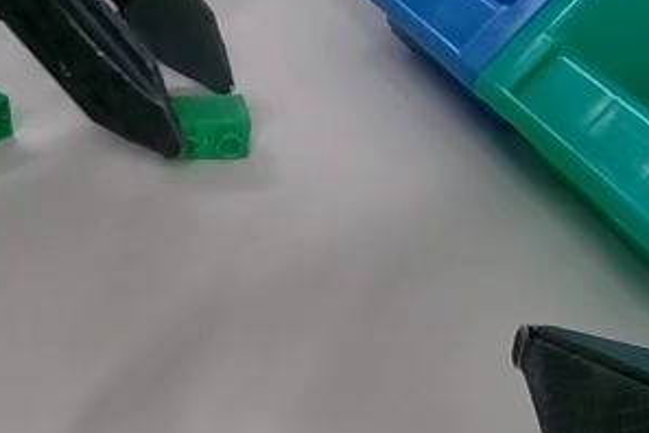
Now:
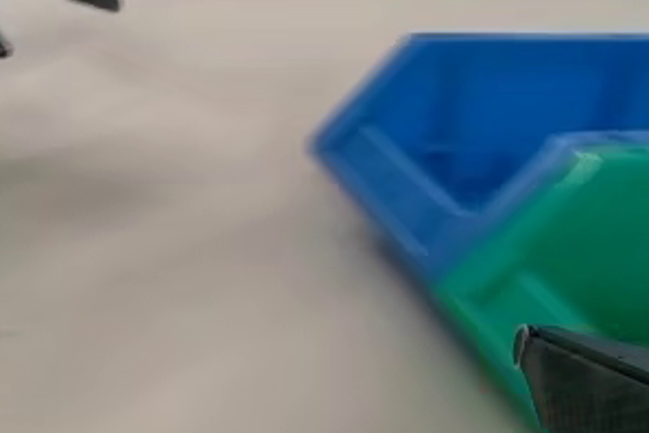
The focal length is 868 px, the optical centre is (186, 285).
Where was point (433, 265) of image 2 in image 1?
[473, 58]
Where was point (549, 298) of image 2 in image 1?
[592, 76]
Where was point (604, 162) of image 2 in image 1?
out of view
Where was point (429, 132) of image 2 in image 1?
out of view
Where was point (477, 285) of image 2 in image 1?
[519, 70]
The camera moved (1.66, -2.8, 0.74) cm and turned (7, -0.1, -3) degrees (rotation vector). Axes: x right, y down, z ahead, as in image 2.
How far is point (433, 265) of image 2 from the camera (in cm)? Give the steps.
Match in image 1: (473, 58)
Lens distortion: small
Corrected for the turn = (473, 58) rotated by (-7, 0.1, 3) degrees = (477, 183)
Parallax in y = 183 - 265 = -82 px
Pixels from centre = 183 - 285 = -102 px
Depth = (focal length * move down - pixels from centre * move ahead) / parallax = (868 * (-2.8) - (-102) * 0.74) / (-82) = (-2430.4 - (-75.48)) / (-82) = -2354.92 / (-82) = 28.7 cm
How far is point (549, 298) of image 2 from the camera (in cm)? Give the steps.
Match in image 1: (592, 76)
Lens distortion: small
Corrected for the turn = (592, 76) rotated by (-7, 0.1, 3) degrees = (593, 206)
Parallax in y = 206 - 298 = -92 px
Pixels from centre = 206 - 285 = -79 px
Depth = (focal length * move down - pixels from centre * move ahead) / parallax = (868 * (-2.8) - (-79) * 0.74) / (-92) = (-2430.4 - (-58.46)) / (-92) = -2371.94 / (-92) = 25.8 cm
